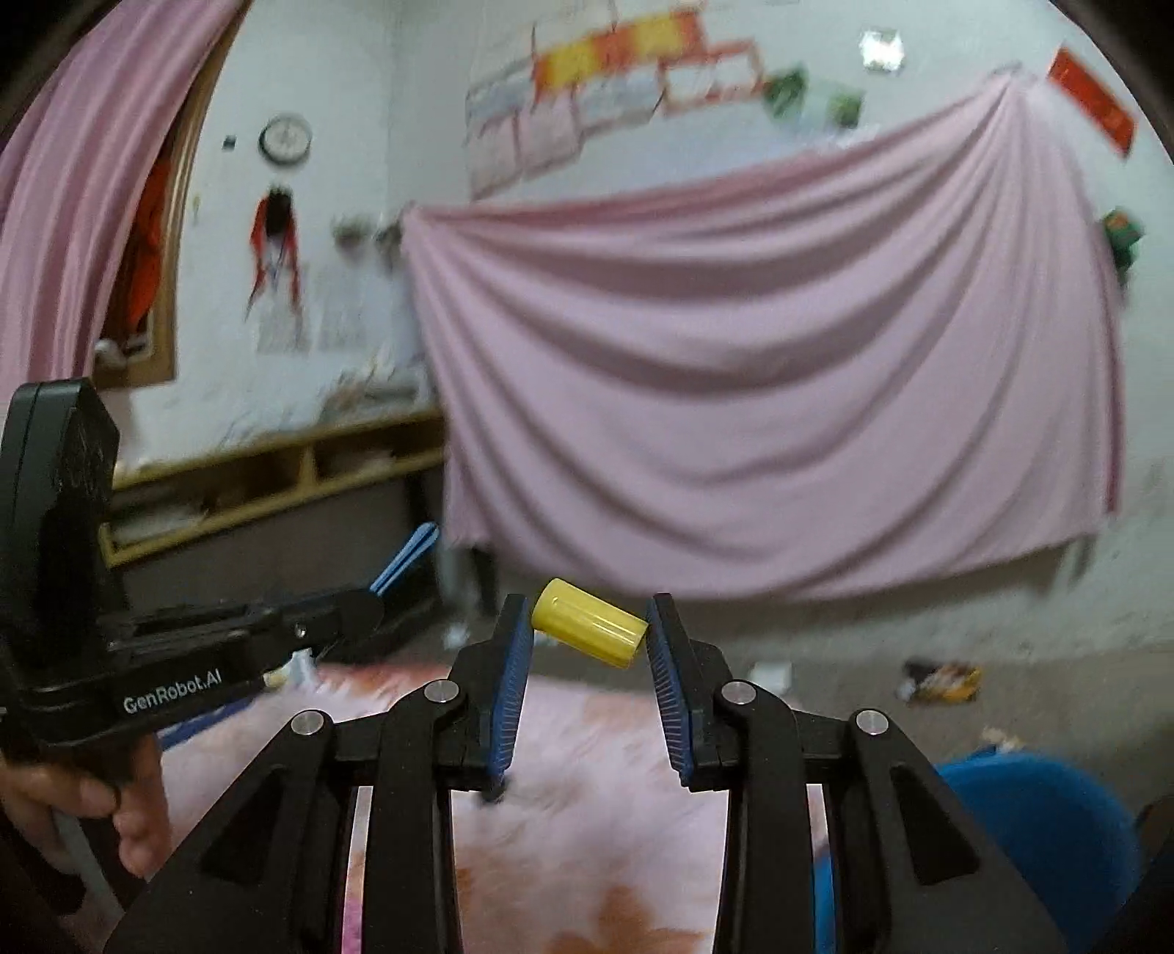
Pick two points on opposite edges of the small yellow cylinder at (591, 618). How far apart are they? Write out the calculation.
Actual span ≈ 1.5 cm
Edges: (576, 650), (601, 599)
Span in pixels = √((601 − 576)² + (650 − 599)²) = 57 px
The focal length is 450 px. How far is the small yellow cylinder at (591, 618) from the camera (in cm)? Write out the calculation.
Depth = focal length × actual span / span in pixels = 450 × 1.5 / 57 = 11.8 cm
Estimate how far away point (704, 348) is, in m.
0.92
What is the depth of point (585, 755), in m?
0.27
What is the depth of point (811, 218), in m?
0.73
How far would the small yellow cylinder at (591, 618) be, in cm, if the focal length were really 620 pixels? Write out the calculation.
Depth = focal length × actual span / span in pixels = 620 × 1.5 / 57 = 16.3 cm
